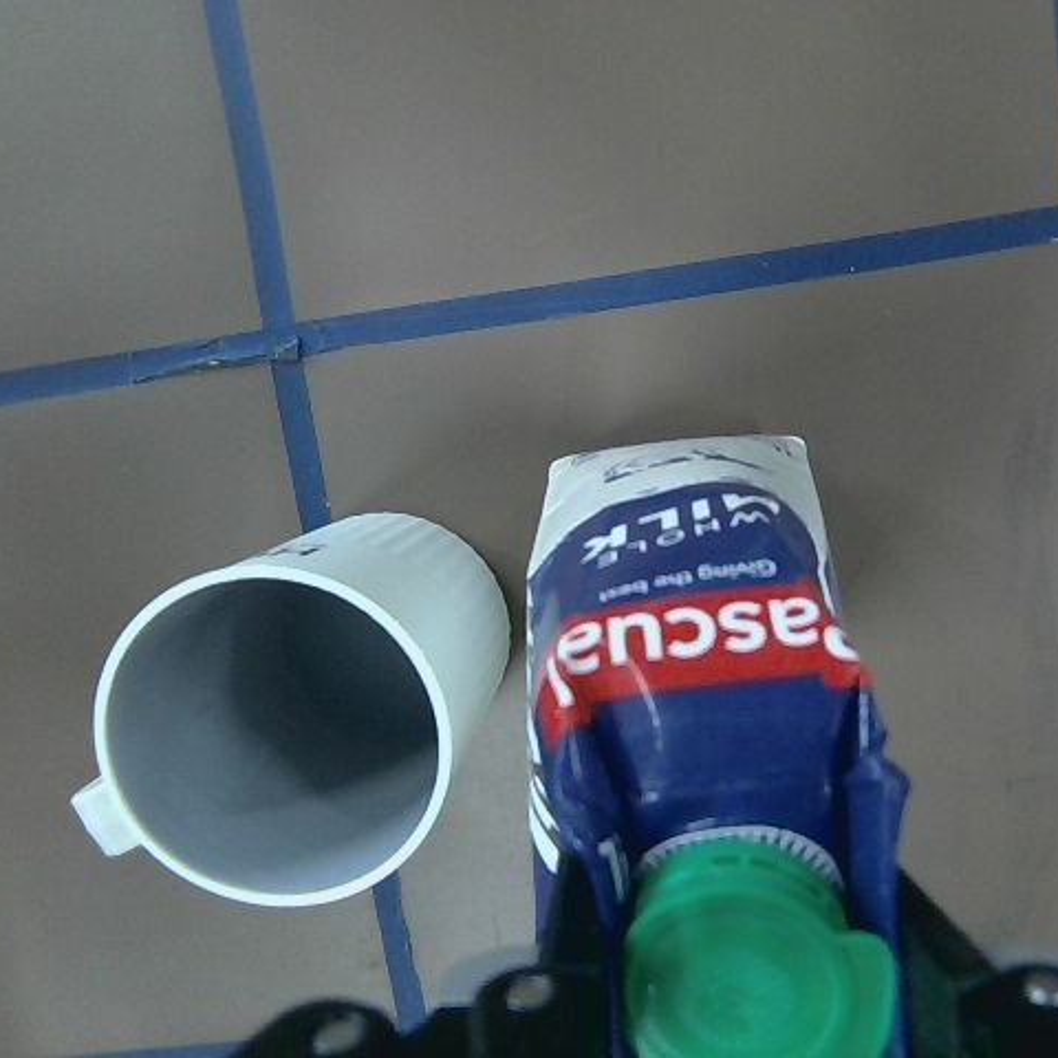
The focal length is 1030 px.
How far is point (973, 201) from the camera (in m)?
0.30
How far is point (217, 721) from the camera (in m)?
0.28
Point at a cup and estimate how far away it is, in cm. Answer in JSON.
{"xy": [292, 704], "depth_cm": 31.8}
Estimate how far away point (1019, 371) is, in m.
0.30
